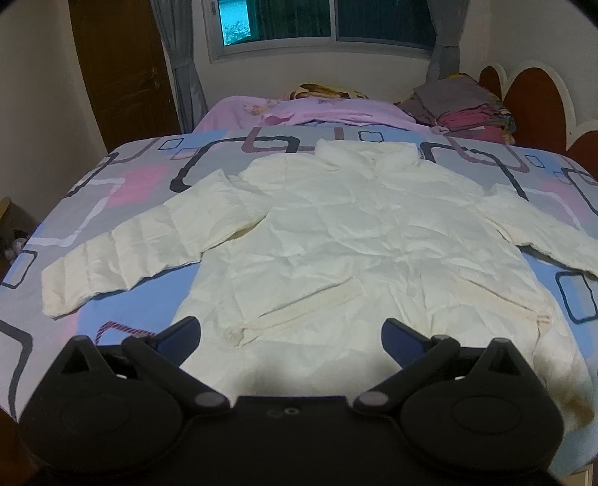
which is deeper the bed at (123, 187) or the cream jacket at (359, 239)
the bed

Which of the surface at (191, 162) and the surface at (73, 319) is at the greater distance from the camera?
the surface at (191, 162)

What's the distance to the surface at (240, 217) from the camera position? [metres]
0.413 m

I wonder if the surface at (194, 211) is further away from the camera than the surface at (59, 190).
nope

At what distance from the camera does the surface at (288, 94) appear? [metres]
1.693 m

